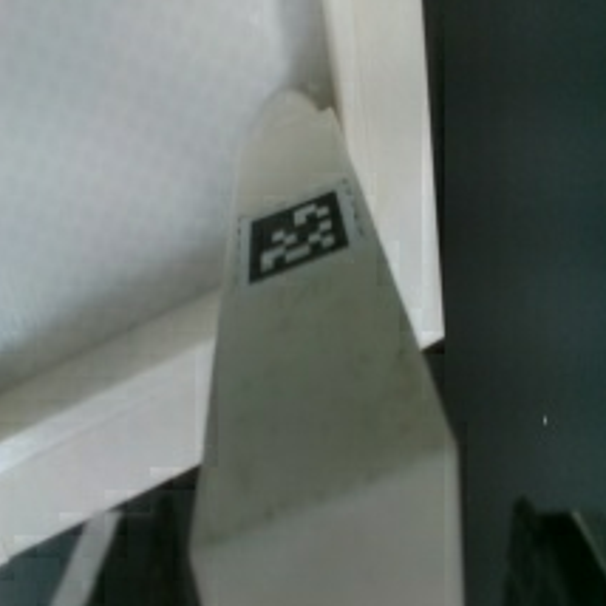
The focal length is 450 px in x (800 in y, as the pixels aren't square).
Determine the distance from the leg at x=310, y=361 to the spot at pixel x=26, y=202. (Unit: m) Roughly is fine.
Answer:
0.15 metres.
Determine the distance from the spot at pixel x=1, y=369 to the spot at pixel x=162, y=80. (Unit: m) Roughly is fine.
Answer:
0.10 metres.
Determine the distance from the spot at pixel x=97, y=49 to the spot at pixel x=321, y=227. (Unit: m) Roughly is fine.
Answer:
0.11 metres.
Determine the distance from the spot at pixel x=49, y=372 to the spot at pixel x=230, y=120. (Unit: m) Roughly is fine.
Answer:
0.09 metres.
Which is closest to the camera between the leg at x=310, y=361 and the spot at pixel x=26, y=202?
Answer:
The leg at x=310, y=361.
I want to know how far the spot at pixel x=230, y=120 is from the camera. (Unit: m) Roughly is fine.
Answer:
0.17 metres.
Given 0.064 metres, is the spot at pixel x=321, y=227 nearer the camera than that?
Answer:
No.
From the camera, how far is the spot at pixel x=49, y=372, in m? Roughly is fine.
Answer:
0.18 metres.
